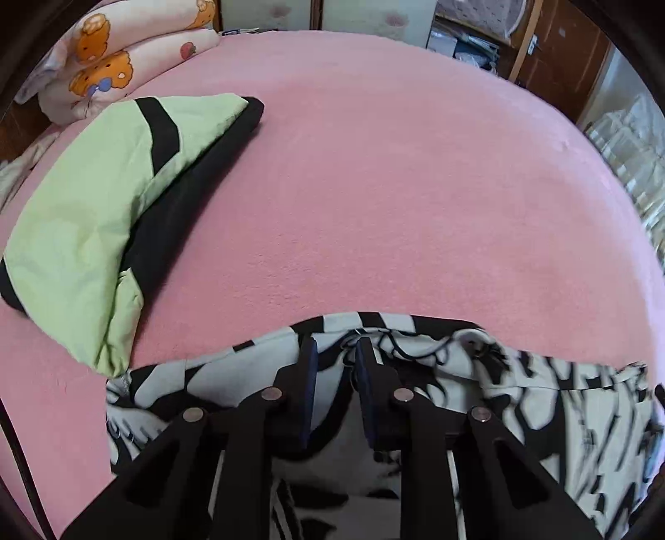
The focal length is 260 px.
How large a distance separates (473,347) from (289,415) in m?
0.09

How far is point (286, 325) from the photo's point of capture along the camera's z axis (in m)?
0.13

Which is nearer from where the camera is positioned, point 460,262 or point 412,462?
point 412,462

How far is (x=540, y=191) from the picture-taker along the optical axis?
0.21 m

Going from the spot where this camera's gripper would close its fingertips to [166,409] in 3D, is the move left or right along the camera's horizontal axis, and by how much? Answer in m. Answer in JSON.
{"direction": "left", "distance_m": 0.078}

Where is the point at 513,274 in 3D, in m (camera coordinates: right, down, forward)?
(0.128, -0.006, 0.147)

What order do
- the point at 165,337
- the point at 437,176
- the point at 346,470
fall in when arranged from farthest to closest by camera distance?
the point at 437,176, the point at 165,337, the point at 346,470

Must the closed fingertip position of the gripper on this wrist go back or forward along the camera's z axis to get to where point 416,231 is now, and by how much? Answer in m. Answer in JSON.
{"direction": "forward", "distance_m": 0.029}

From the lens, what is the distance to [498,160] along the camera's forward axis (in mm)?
225

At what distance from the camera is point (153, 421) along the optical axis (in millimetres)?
87

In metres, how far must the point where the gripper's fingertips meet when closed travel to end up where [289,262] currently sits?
0.05

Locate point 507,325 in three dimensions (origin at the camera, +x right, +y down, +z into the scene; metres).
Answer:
(0.107, 0.026, 0.128)

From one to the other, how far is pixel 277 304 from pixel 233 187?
10.8 cm

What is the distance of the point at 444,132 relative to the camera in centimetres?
24.1

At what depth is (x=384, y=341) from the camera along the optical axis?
11.5 centimetres

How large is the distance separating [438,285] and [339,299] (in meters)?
0.06

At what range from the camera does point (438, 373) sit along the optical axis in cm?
10.8

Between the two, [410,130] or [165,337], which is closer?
[165,337]

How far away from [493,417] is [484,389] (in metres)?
0.04

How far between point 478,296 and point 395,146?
0.525 feet

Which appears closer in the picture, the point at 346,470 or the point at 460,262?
the point at 346,470

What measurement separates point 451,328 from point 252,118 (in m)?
0.25

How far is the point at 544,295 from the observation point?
0.457ft

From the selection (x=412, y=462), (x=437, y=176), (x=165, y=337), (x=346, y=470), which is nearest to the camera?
(x=412, y=462)

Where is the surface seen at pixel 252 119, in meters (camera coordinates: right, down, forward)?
(-0.080, -0.165, 0.210)

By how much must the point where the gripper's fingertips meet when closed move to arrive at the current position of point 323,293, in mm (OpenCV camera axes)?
(-4, -29, 5)

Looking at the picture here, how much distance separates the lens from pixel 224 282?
13.6 cm
